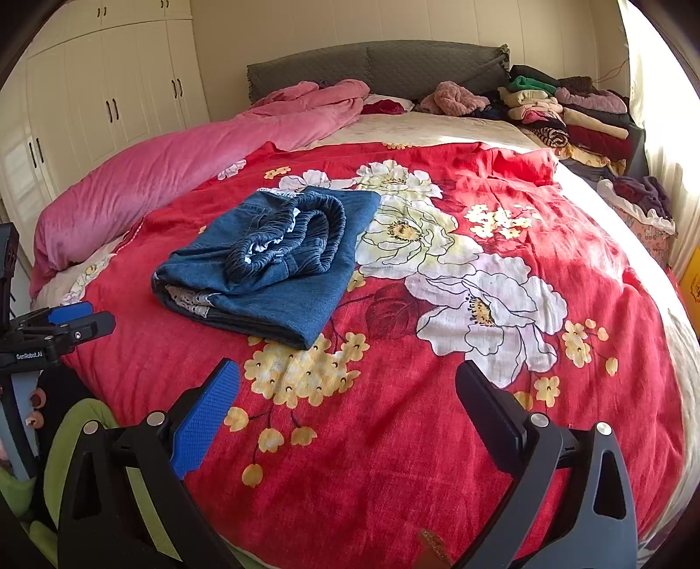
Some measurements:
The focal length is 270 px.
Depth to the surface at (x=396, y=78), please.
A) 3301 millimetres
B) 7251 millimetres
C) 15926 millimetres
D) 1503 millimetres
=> D
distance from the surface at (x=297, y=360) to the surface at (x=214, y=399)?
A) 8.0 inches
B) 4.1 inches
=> B
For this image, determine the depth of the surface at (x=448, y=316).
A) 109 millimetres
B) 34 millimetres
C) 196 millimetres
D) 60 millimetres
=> C
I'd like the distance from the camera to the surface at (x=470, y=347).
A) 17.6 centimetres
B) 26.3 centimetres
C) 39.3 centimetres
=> A
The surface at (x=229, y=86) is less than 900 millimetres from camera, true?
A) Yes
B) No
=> B
